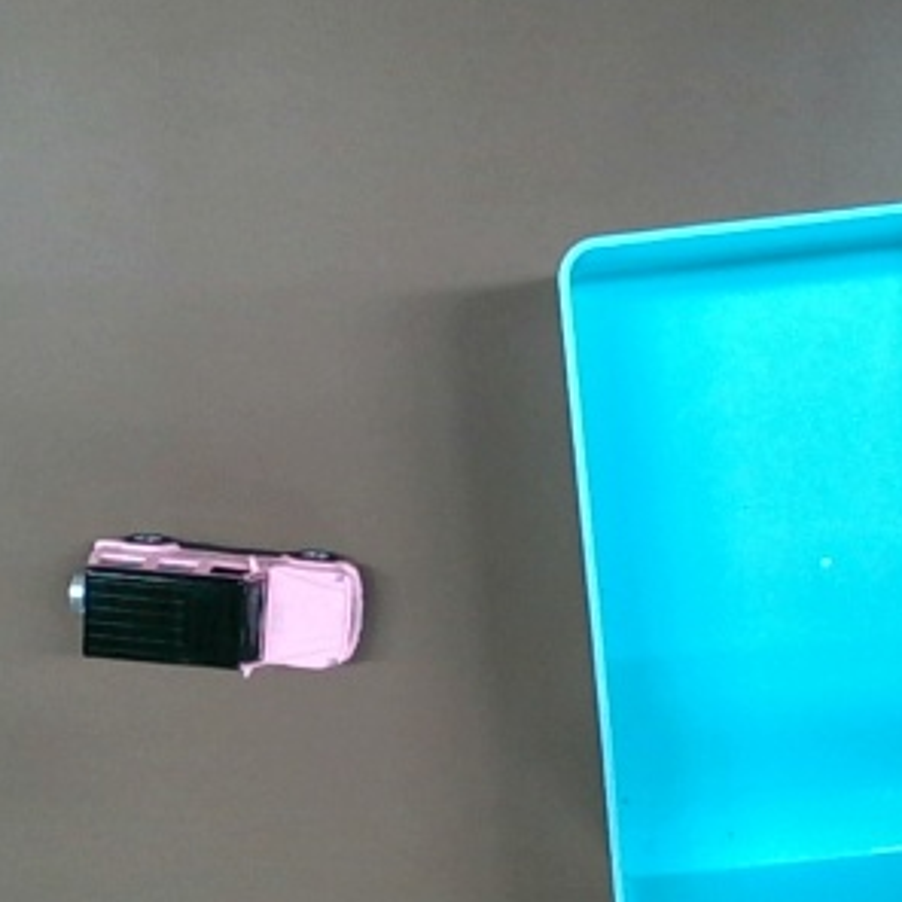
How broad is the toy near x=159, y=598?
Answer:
About 5.3 centimeters.
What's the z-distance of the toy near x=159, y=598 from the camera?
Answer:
About 51.7 centimeters.
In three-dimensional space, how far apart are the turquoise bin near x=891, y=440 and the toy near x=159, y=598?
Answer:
About 34.1 centimeters.
